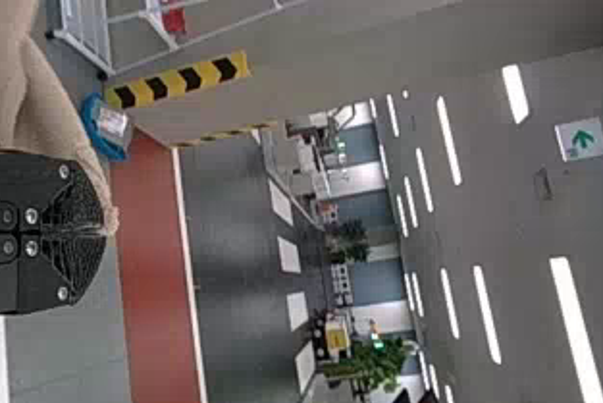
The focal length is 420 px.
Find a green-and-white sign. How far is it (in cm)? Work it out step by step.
Location: (582, 139)
Opposite edges: (579, 122), (587, 156)
Size in pixels = √((587 - 579)² + (156 - 122)²) = 35 px
Physical size ≈ 20.6 cm
Depth = focal length · physical size / size in pixels = 420 · 20.6 / 35 = 247.2 cm
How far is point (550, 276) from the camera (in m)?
3.569
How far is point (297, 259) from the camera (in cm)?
824.6
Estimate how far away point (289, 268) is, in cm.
723.8
